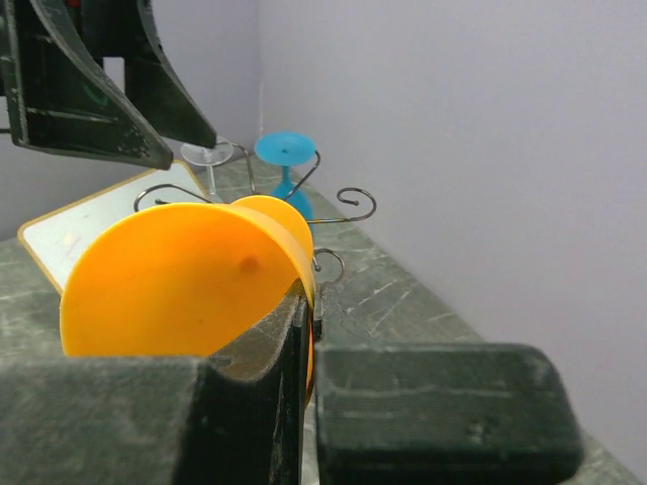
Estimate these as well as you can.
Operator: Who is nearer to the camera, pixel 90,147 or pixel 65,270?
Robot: Pixel 90,147
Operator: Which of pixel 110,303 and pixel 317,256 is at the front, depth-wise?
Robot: Pixel 110,303
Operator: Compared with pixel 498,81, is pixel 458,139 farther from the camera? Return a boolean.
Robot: True
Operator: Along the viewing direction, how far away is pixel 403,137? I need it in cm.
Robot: 69.7 cm
